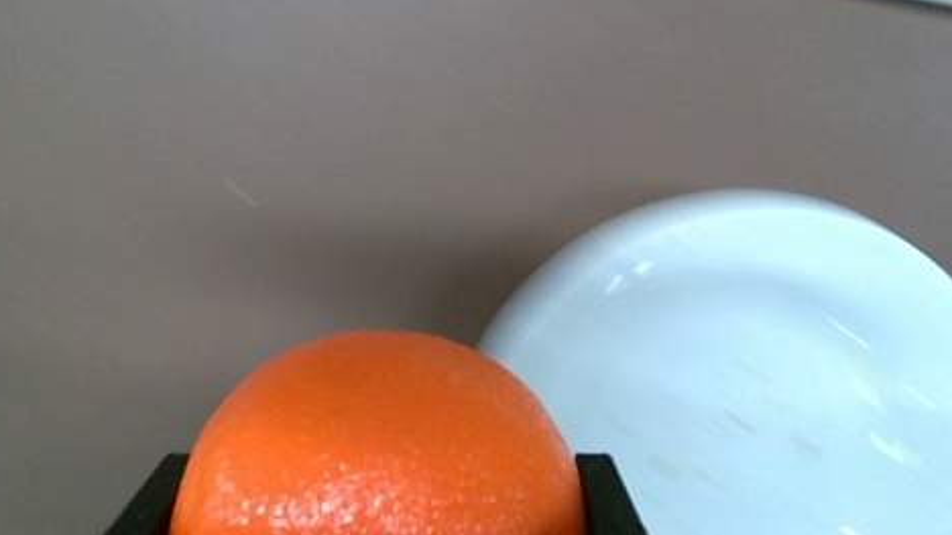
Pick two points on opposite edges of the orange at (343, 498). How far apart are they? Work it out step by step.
Real size ≈ 6.9 cm
Opposite edges: (177, 498), (580, 498)
Size in the image = 580 - 177 = 403 px
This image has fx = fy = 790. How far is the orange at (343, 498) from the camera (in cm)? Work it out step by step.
Distance = focal length × real size / size in the image = 790 × 6.9 / 403 = 13.5 cm
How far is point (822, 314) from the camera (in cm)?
31.0
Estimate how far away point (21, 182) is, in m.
0.32
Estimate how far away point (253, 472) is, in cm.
12.9
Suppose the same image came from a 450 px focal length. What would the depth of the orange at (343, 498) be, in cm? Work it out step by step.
Distance = focal length × real size / size in the image = 450 × 6.9 / 403 = 7.7 cm
